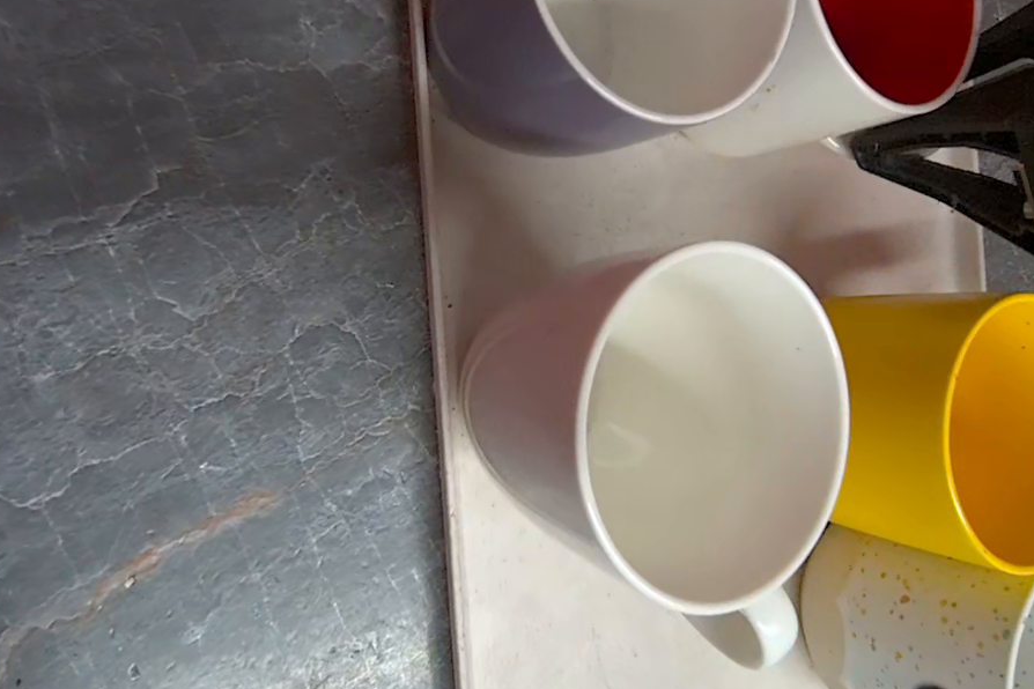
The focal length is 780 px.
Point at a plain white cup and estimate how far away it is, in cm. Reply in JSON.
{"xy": [679, 323], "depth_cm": 23.4}
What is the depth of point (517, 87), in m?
0.216
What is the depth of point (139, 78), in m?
0.228
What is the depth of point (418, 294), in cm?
26.2
